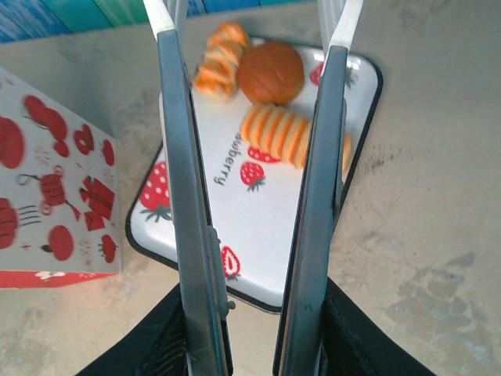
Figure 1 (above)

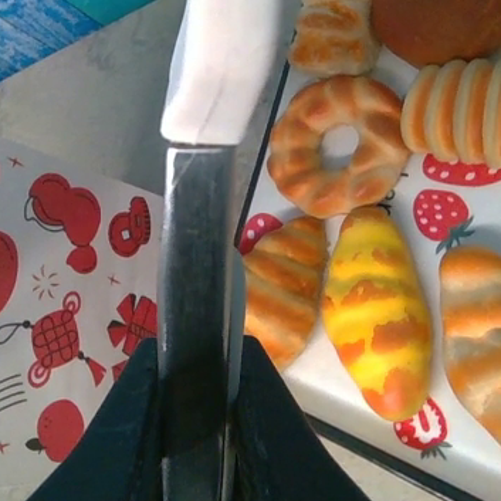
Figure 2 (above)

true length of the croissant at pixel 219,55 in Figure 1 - 11 cm.
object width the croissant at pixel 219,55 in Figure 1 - 5 cm.
